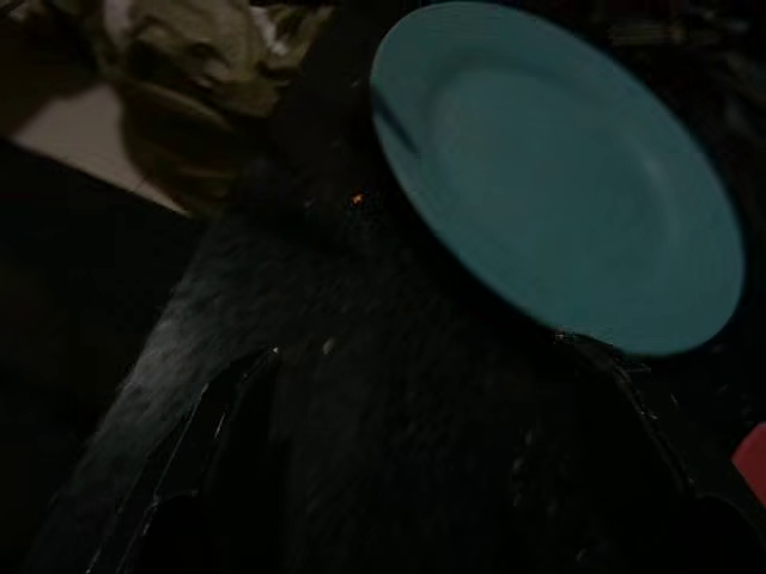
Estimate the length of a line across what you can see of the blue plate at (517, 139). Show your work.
True span ≈ 18.5 cm
Opposite edges: (400, 21), (713, 335)
Span in the image = √((713 − 400)² + (335 − 21)²) = 443 px
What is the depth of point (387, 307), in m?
0.164
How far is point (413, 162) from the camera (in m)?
0.182
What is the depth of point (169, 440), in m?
0.079
